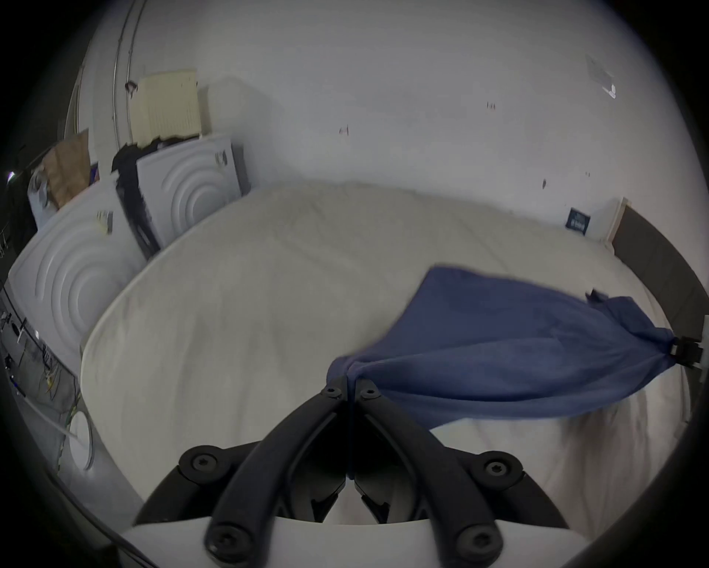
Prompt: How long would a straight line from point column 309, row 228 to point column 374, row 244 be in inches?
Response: 7.2 in.

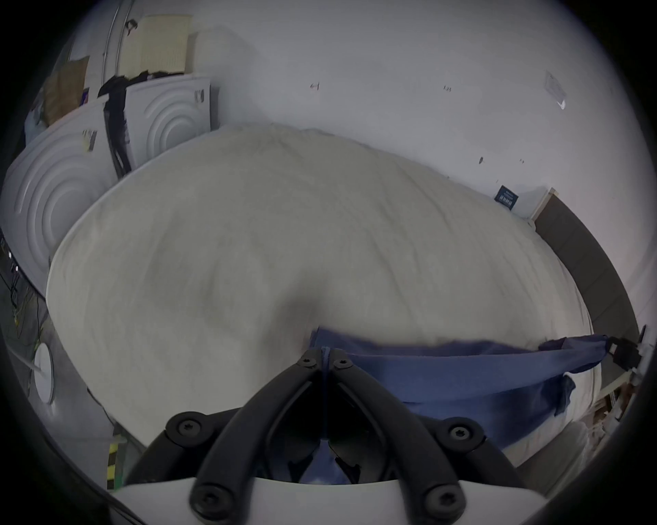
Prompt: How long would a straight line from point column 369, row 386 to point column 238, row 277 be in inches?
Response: 8.3 in.

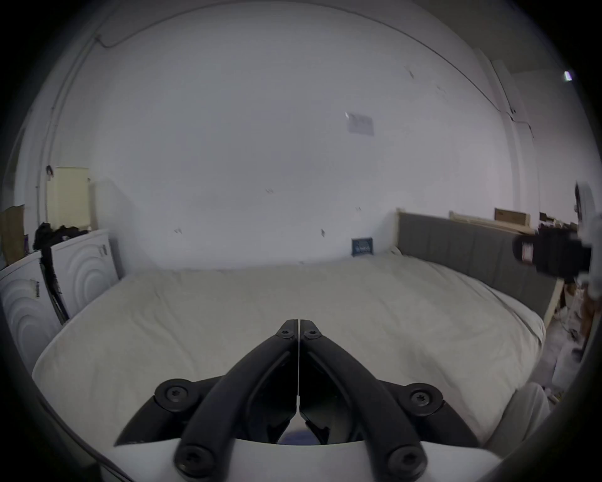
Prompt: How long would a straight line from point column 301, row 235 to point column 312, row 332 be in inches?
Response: 42.7 in.

